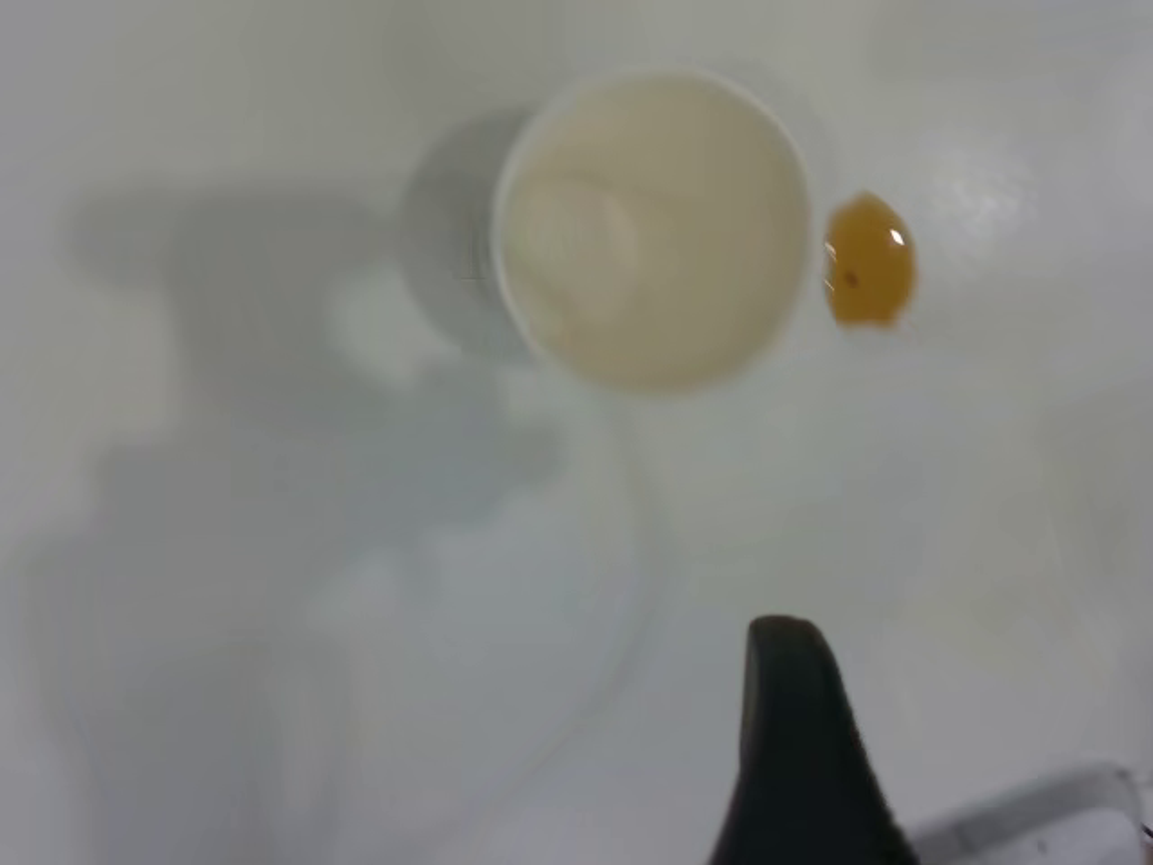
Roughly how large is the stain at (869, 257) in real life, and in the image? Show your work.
Physical span ≈ 5.1 cm
Edge pixels: (869, 193), (869, 325)
Apparent span = 325 - 193 = 132 px
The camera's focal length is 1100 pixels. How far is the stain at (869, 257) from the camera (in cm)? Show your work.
Distance = focal length * physical span / apparent span = 1100 * 5.1 / 132 = 42.5 cm
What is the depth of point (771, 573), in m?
0.45
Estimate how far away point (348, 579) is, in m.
0.40
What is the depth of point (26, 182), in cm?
35.2
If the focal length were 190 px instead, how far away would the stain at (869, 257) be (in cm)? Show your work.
Distance = focal length * physical span / apparent span = 190 * 5.1 / 132 = 7.3 cm
